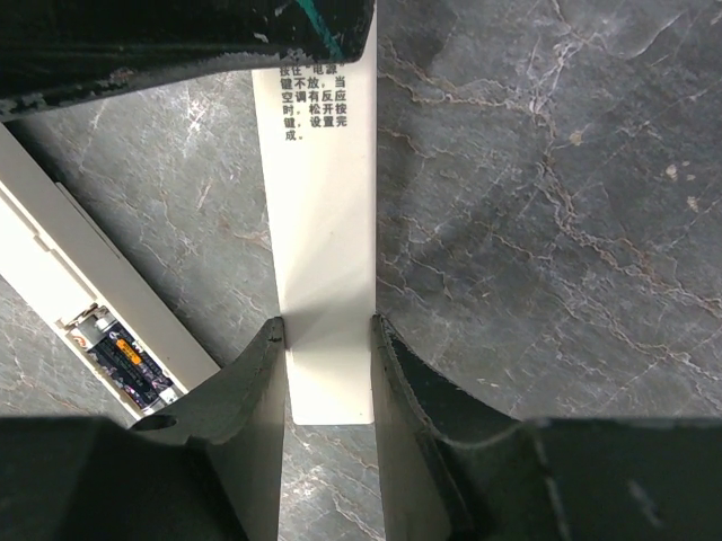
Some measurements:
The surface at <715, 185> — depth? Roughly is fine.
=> Around 13 cm.
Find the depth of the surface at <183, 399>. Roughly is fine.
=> About 8 cm from the camera.
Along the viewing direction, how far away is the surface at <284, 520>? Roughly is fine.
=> 21 cm from the camera.
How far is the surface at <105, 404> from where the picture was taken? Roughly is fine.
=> 21 cm or so.
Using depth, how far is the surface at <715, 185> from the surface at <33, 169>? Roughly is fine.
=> Best guess: 20 cm.
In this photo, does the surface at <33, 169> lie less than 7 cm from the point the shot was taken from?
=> Nope
